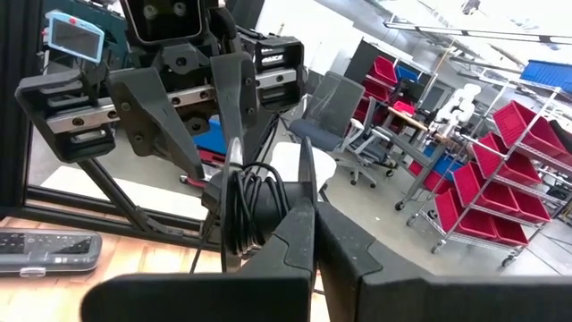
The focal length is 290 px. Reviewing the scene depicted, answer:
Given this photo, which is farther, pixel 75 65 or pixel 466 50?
pixel 466 50

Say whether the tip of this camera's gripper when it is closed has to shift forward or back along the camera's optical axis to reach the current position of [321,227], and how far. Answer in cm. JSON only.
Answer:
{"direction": "back", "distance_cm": 2.1}

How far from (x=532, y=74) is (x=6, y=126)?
346.5 cm

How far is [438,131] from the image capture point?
3202 mm

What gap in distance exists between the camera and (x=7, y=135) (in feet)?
1.44

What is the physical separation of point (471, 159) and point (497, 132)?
1.140 ft

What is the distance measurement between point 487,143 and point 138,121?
320.1 cm

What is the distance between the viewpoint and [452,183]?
3070mm

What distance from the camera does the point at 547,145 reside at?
2.52 metres

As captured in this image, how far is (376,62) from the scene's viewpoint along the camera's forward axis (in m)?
4.70

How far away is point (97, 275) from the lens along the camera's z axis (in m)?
0.47

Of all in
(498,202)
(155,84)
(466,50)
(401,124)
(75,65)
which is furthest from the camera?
(466,50)

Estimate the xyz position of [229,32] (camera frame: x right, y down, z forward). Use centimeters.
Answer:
(-4.2, -9.3, 20.7)

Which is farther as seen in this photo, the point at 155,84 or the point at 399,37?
the point at 399,37

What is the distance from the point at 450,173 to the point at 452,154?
22.4cm

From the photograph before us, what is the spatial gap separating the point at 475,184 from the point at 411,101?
6.878ft

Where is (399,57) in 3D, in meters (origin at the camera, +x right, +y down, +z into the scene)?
(1.943, -1.824, 5.006)

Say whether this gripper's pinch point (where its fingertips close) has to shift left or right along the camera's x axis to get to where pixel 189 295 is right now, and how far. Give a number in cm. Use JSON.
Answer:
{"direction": "left", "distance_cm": 2.2}

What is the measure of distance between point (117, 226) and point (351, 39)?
5.03m

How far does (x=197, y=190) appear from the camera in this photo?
2.16m

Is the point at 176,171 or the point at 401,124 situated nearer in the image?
the point at 176,171

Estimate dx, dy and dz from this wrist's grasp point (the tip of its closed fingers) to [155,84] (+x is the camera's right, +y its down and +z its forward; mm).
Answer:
(-87, -64, 58)

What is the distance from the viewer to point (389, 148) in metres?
3.98

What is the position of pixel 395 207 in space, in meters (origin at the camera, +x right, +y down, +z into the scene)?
(1.320, 0.545, 3.524)

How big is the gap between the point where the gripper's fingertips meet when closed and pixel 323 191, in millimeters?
3035

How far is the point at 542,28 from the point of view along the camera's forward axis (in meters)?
3.62

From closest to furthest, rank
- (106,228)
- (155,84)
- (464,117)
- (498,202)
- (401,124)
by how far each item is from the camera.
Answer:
(155,84) < (106,228) < (498,202) < (464,117) < (401,124)
